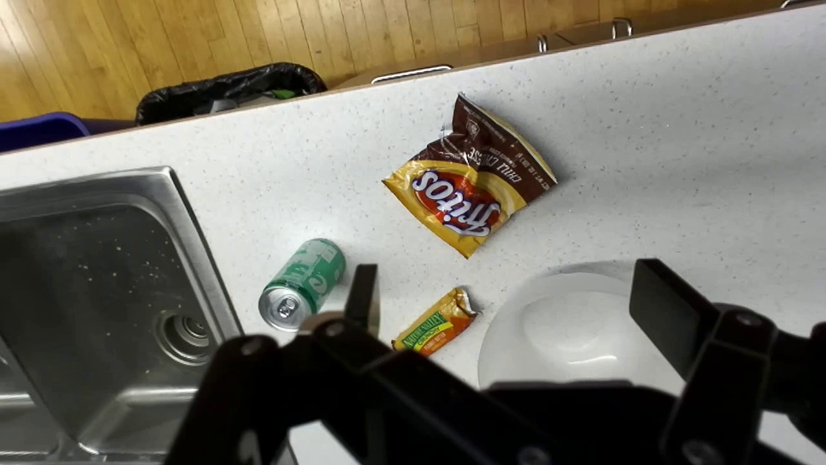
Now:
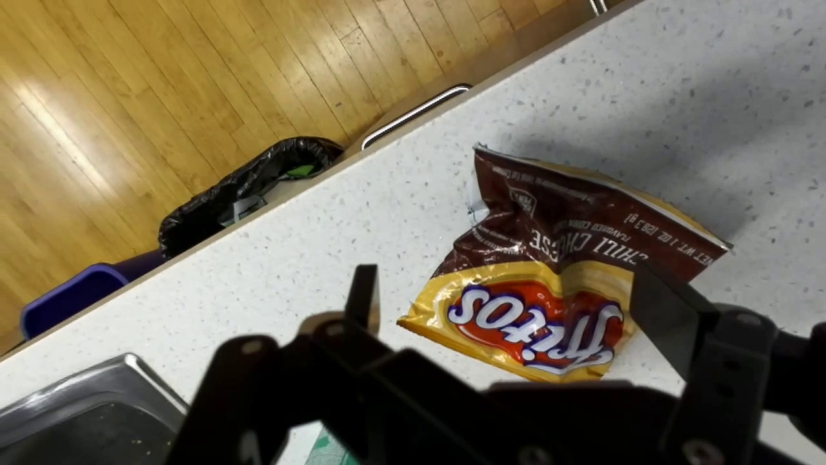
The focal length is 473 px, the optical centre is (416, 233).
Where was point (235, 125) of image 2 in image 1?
[216, 35]
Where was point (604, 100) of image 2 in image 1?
[524, 94]
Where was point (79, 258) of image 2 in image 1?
[2, 106]
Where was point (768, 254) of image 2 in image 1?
[576, 200]
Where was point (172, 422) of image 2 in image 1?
[176, 228]
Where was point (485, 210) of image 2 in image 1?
[450, 130]
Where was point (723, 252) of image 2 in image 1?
[555, 184]
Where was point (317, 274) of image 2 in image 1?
[333, 146]
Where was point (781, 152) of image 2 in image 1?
[593, 148]
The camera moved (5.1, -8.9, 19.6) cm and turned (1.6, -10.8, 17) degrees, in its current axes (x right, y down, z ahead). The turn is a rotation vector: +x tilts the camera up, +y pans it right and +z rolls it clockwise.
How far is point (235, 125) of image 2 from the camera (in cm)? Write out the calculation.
Match in image 1: (216, 35)
Lens distortion: small
Corrected for the turn = (216, 35) rotated by (-1.6, 10.8, -17) degrees = (272, 112)
Shift in x = 272 − 235 = 37 px
Pixels from centre = 272 − 416 = -144 px
Depth = (focal length × move right − pixels from centre × move ahead) / shift = (473 × 5.1 − (-144) × 19.6) / 37 = (2412.3 − (-2822.4)) / 37 = 5234.7 / 37 = 141.5 cm
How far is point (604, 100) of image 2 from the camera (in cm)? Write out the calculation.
Match in image 1: (524, 94)
Lens distortion: small
Corrected for the turn = (524, 94) rotated by (-1.6, 10.8, -17) degrees = (573, 61)
Shift in y = 61 − 100 = -39 px
Pixels from centre = 61 − 233 = -172 px
Depth = (focal length × move down − pixels from centre × move ahead) / shift = (473 × (-8.9) − (-172) × 19.6) / (-39) = (-4209.7 − (-3371.2)) / (-39) = -838.5 / (-39) = 21.5 cm
